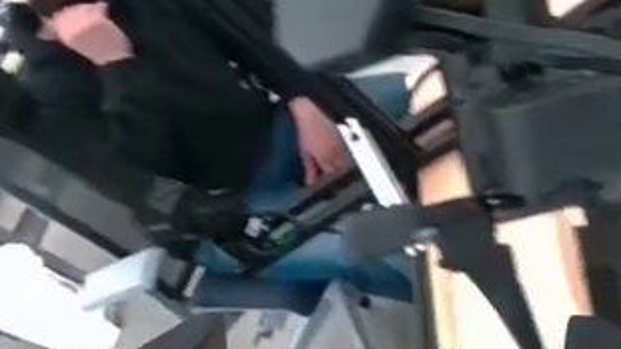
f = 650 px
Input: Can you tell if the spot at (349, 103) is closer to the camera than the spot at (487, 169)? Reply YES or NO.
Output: NO
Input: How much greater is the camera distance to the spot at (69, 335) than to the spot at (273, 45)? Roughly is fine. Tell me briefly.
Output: Measured from the camera, the spot at (69, 335) sits behind the spot at (273, 45) by 92 inches.
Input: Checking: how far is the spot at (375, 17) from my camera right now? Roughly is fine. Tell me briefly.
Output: The depth of the spot at (375, 17) is 9 inches.
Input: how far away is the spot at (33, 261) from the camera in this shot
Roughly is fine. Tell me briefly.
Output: The spot at (33, 261) lies at roughly 115 inches from the camera.
